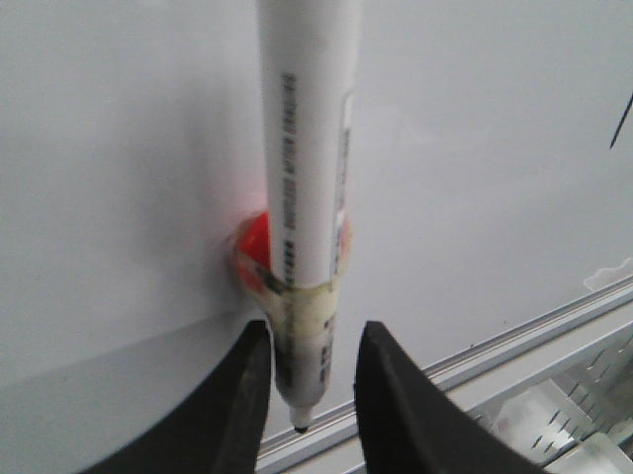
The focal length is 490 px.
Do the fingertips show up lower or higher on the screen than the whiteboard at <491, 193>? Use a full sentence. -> In the photo, the fingertips appear lower than the whiteboard at <491, 193>.
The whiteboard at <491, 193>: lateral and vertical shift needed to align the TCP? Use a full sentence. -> The planar move that aligns the end effector with the whiteboard at <491, 193> is 5.9 cm to the right and 2.3 cm up.
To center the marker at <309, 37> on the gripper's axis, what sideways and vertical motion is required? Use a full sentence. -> To aim the arm at the marker at <309, 37>, jog it 0.1 cm to the left and 7.1 cm up.
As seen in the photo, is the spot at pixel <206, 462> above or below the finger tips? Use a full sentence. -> The spot at pixel <206, 462> appears below the finger tips in the photo.
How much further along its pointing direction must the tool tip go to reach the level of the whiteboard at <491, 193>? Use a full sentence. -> Along the gripper's pointing direction, the whiteboard at <491, 193> lies ahead of the fingertips by 5.6 cm.
